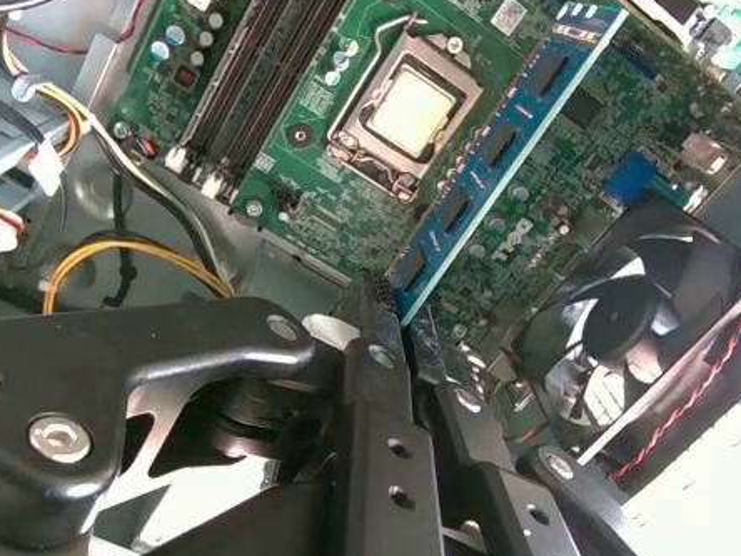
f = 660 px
- If this picture were rotated 180 degrees, would the CPU socket end up to the left or right of the black fan?
- right
- Which way could the black fan slide in the image and risk hitting the CPU socket, right or left?
- left
- A graduated filter darkens the photo progressively toward its bottom edge. Which of the black fan or the CPU socket gets darkened more?
- the black fan
- A caption banner slides in from one edge of the photo. From which edge, bottom or top, must it come to cover the CPU socket before the black fan?
- top
